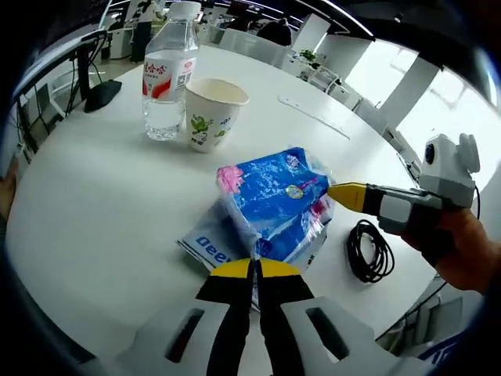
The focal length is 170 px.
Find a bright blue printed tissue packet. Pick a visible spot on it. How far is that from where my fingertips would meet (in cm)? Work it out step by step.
Where the fingertips would meet: pixel (251, 250), depth ≈ 12.4 cm
Bright blue printed tissue packet: pixel (277, 203), depth ≈ 13.7 cm
Ahead = object depth - fingertip depth = 13.7 - 12.4 = 1.3 cm
Right of the fingertips ≈ 2.1 cm
Down from the fingertips ≈ -3.7 cm
Straight-line distance = sqrt(ahead^2 + right^2 + down^2) = sqrt(1.3^2 + 2.1^2 + (-3.7)^2) = 4.4 cm
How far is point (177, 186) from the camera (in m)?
0.164
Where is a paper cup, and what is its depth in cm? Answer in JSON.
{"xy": [214, 101], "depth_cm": 14.1}
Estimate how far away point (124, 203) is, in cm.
12.7
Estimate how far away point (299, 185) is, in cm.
15.5
